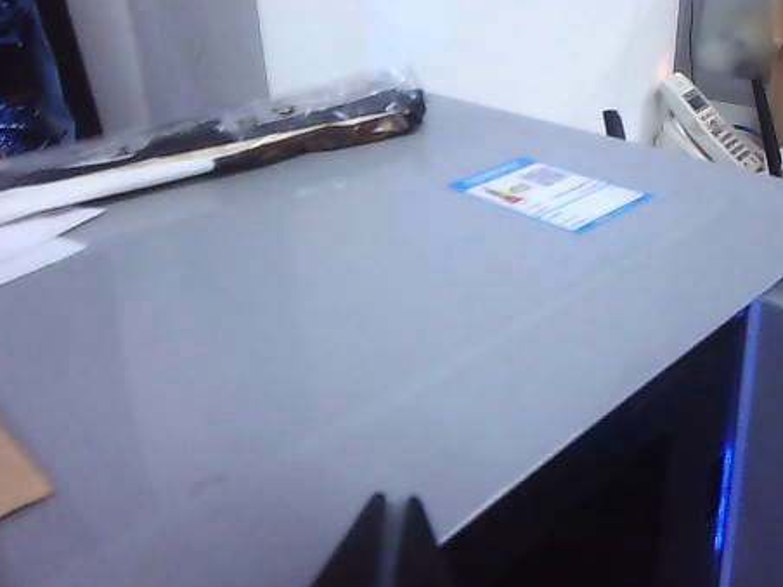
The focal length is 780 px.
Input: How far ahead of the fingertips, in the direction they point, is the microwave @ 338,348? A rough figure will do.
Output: 4 in
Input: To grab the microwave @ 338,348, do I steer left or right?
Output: left
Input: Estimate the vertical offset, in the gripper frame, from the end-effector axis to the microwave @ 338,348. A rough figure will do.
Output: 2 in down
